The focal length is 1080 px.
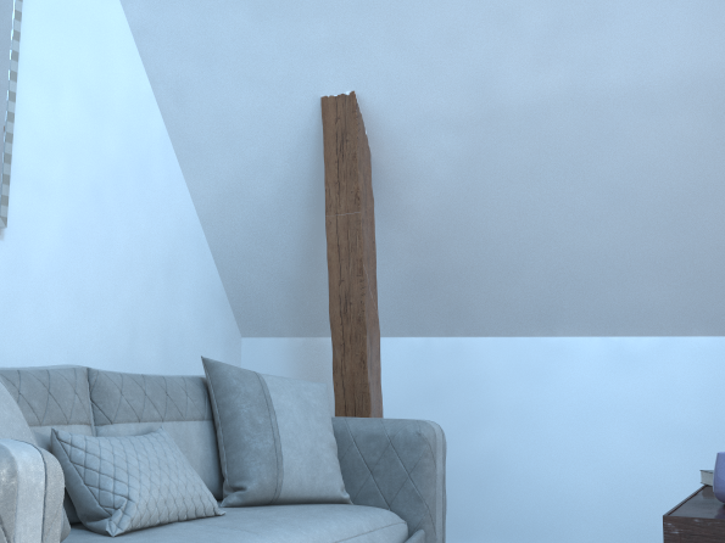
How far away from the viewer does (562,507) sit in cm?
453

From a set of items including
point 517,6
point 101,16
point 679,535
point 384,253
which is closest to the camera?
point 679,535

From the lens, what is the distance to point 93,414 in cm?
312

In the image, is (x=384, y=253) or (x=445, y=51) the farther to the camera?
(x=384, y=253)

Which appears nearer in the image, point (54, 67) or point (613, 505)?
point (54, 67)

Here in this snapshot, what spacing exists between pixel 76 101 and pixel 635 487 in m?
2.68

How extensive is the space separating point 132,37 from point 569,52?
178 cm

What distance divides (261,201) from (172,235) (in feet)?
1.34

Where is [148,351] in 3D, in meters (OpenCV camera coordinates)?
(-0.88, 0.33, 4.44)

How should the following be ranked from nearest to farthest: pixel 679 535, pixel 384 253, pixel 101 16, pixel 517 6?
pixel 679 535 < pixel 517 6 < pixel 101 16 < pixel 384 253

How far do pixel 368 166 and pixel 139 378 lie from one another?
4.69 feet

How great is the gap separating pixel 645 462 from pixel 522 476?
511 millimetres

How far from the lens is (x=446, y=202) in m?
4.39

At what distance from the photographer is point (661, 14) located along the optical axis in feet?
12.1

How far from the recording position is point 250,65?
169 inches

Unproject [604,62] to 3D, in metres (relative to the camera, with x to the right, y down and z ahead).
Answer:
(0.87, -0.75, 3.84)

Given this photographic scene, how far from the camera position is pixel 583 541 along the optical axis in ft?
14.7

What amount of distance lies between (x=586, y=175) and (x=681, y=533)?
2.28 metres

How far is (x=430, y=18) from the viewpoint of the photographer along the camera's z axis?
3.94 m

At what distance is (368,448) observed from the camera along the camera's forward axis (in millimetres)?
3779

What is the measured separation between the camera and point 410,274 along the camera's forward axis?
183 inches

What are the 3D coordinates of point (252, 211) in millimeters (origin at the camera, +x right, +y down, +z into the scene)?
(-481, -265, 4718)

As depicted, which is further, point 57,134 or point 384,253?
point 384,253
